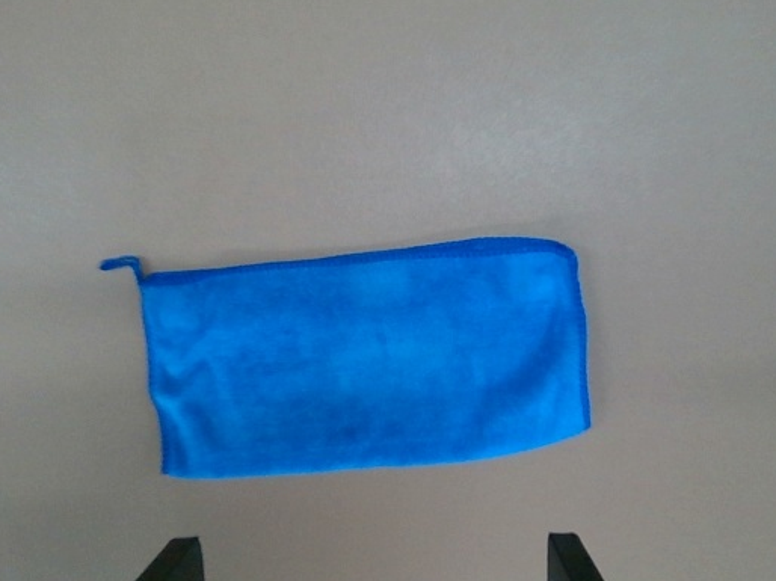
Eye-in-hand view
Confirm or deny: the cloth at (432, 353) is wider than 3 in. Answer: yes
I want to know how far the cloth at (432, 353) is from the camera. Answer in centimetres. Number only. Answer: 38.2
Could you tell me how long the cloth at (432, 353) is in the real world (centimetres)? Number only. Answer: 28.6
